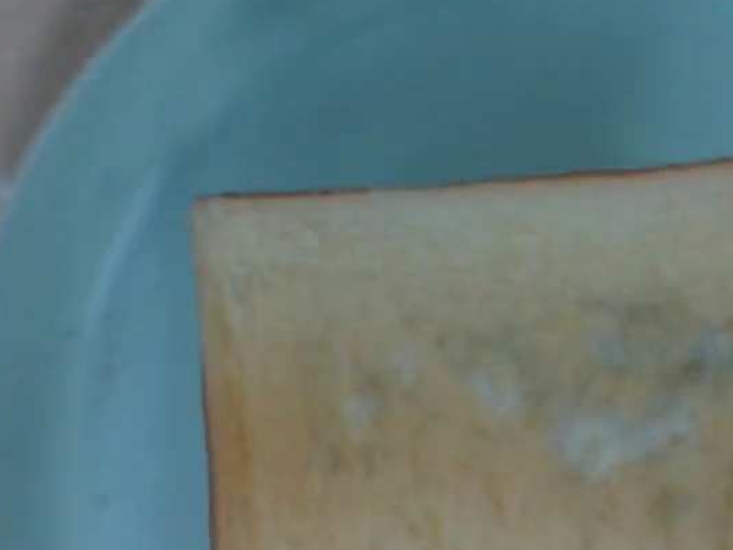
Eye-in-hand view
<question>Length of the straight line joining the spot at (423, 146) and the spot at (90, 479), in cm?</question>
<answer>8.2 cm.</answer>
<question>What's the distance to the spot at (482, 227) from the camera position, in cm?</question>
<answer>13.5 cm.</answer>
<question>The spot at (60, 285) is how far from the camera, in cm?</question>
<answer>22.1 cm.</answer>
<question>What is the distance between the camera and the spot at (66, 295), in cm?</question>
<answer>22.2 cm.</answer>
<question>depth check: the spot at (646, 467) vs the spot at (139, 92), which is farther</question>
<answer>The spot at (139, 92).</answer>
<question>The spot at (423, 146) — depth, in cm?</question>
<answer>21.0 cm.</answer>
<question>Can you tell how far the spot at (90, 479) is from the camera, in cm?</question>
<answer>22.3 cm.</answer>
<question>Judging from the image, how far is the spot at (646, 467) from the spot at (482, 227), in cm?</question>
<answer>3.2 cm.</answer>
